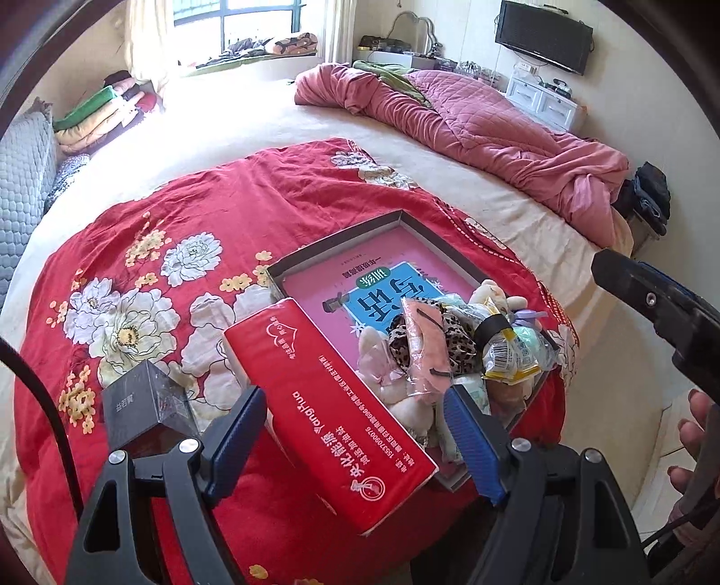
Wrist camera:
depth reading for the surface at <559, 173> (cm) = 50.6
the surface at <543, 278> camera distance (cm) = 38.6
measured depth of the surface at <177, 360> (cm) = 26.3
